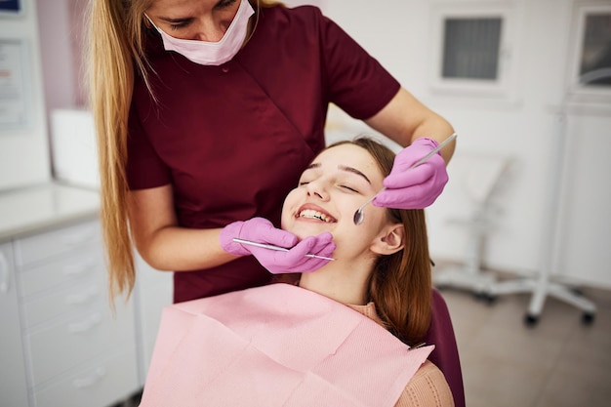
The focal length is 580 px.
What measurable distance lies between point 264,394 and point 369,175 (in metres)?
0.49

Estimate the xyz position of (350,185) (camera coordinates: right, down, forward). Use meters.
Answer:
(0.09, -0.04, 1.20)

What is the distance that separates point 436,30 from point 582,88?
0.90 m

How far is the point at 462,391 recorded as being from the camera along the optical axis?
117 centimetres

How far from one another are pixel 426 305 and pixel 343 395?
1.08 ft

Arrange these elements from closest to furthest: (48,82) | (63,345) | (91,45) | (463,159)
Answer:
(91,45)
(63,345)
(48,82)
(463,159)

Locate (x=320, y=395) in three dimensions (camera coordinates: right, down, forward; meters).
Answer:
(0.03, 0.34, 1.02)

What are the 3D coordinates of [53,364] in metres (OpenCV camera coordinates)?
(-0.87, 0.56, 1.99)

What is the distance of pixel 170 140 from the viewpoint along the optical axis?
119 centimetres

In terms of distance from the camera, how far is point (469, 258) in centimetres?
349

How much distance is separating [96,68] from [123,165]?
0.63 feet

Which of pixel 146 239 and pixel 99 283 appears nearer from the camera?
pixel 146 239

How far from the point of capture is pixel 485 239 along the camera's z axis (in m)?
3.64

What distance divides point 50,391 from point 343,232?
1400mm

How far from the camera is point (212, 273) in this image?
134 cm

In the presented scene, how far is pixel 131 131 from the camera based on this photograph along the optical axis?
3.87 feet

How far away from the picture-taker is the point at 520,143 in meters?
3.41

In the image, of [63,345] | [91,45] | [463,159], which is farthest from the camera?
[463,159]

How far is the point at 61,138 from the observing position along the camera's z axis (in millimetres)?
2510

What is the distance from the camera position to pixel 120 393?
226cm

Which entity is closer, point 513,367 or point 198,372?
point 198,372

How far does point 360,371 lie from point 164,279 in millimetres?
1480

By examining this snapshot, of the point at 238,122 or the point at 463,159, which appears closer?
the point at 238,122
